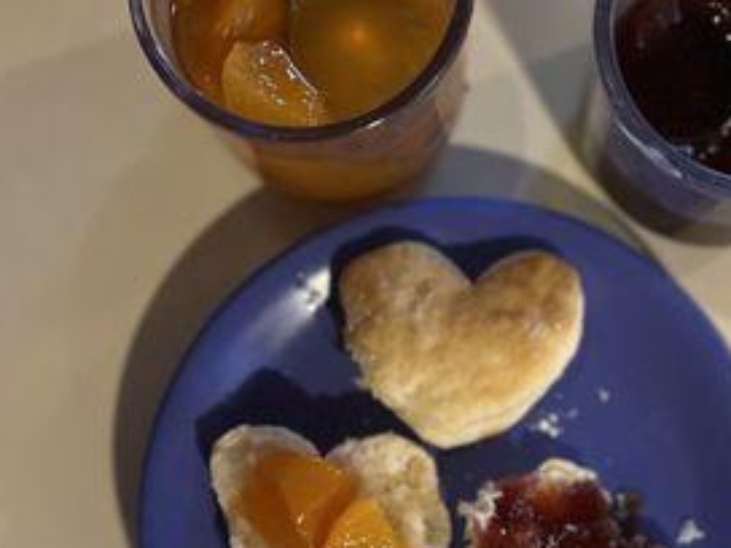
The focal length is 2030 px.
camera depth of the apricot jam chunk at pixel (x=294, y=500):
522 mm
the heart-shaped biscuit at pixel (x=460, y=337) to the clear glass tumbler at pixel (x=356, y=138) dist:
67 mm
the spot at (x=686, y=396) depth (from camera):
552 mm
straight-line distance the apricot jam chunk at pixel (x=294, y=500) to the spot at (x=686, y=396):
110 mm
the heart-shaped biscuit at pixel (x=460, y=337) depth:
539 mm
